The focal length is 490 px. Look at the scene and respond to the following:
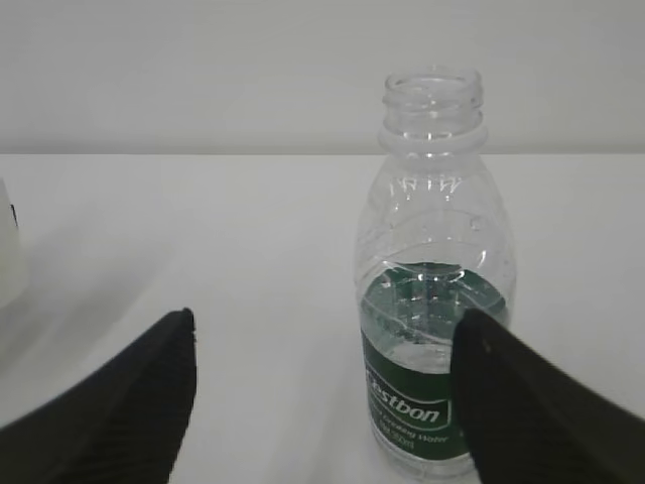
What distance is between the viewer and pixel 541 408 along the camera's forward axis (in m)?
0.076

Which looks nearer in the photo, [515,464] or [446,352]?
[515,464]

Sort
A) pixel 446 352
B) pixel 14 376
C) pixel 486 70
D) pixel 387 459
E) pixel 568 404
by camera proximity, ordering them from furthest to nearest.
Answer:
pixel 486 70 > pixel 14 376 > pixel 387 459 > pixel 446 352 > pixel 568 404

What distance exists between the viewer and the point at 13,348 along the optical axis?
0.316 m

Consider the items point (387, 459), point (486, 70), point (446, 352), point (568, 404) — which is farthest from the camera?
point (486, 70)

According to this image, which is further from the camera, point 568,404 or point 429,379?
point 429,379

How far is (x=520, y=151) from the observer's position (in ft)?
1.502

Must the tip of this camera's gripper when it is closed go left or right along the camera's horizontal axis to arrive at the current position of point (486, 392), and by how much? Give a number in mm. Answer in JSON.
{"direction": "right", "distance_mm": 33}

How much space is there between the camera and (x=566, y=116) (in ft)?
1.415

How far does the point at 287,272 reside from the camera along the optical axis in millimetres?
350

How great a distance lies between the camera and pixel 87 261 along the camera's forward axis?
387 mm

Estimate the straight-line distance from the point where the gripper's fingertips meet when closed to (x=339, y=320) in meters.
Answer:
0.188

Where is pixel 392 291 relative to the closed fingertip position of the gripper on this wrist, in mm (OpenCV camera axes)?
(25, -2, 50)

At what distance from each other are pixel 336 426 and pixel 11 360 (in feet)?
0.683

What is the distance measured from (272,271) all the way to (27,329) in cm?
16.4

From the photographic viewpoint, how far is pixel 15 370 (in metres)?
0.300

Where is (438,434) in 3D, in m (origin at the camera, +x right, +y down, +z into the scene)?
(0.043, 0.080, 0.190)

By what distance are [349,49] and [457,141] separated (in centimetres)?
12.6

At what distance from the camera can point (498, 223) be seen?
0.370 metres

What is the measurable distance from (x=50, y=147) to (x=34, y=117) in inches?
1.45

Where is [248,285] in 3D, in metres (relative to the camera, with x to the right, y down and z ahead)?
(-0.053, 0.043, 0.342)

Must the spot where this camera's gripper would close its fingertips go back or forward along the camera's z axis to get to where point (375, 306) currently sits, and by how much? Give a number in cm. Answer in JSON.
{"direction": "forward", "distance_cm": 5.5}

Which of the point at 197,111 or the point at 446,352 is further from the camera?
the point at 197,111

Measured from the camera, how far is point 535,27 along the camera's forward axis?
15.47 inches

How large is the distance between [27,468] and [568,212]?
0.382 metres

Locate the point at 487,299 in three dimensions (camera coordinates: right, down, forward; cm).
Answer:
(5.5, 2.6, 16.9)

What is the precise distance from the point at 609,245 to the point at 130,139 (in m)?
0.460
